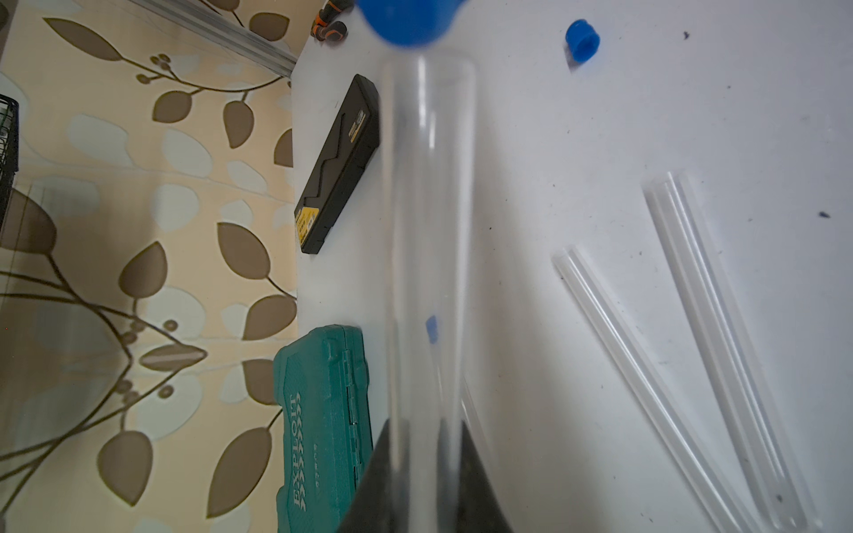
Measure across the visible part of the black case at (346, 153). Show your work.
Real size ~ 24.6 cm
Edge pixels: (303, 251), (375, 89)
Size in the image = sqrt((375 - 303)**2 + (251 - 89)**2) = 177 px
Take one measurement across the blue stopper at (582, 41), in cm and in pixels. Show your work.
Real size ~ 2.3 cm
Edge pixels: (571, 24), (592, 56)
Size in the image = sqrt((592 - 571)**2 + (56 - 24)**2) = 38 px
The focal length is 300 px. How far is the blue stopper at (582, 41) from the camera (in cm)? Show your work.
Distance from the camera = focal length * real size / size in the image = 300 * 2.3 / 38 = 18.2 cm
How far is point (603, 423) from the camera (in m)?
0.17
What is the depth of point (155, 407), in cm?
41.2
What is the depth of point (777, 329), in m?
0.12
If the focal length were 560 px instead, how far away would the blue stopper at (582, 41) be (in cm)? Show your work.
Distance from the camera = focal length * real size / size in the image = 560 * 2.3 / 38 = 33.9 cm
